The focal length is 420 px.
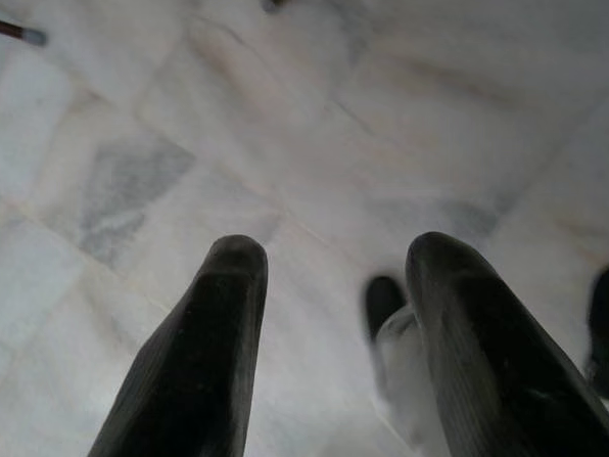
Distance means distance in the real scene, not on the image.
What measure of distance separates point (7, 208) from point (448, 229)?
783 millimetres

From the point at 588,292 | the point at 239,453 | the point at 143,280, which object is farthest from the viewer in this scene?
the point at 143,280

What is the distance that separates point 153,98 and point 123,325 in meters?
0.400

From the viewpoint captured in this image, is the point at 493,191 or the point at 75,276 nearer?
the point at 493,191

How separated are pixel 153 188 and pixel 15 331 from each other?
1.234ft

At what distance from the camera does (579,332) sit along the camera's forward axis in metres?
0.598

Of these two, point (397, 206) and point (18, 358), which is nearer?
point (397, 206)

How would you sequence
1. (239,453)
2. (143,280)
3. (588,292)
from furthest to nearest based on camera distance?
(143,280)
(588,292)
(239,453)

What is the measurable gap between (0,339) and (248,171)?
0.563 meters

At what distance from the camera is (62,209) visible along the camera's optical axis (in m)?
0.744

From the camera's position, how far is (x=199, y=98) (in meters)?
0.703

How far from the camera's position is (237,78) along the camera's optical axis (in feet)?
2.265

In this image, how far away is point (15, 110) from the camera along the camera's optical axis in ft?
2.581

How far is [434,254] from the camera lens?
9.1cm

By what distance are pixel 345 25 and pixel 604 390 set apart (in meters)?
0.677

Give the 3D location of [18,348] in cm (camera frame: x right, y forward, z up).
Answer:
(-52.4, 75.6, -21.9)

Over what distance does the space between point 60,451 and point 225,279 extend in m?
0.886

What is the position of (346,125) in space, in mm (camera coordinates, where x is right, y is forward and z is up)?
(67, 655, 164)

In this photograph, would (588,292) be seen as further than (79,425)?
No

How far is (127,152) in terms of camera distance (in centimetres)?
72.5

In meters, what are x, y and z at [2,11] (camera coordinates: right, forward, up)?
(-0.603, 0.830, 0.433)

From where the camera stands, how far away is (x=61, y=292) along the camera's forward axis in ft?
2.432

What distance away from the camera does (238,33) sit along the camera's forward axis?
2.275 ft
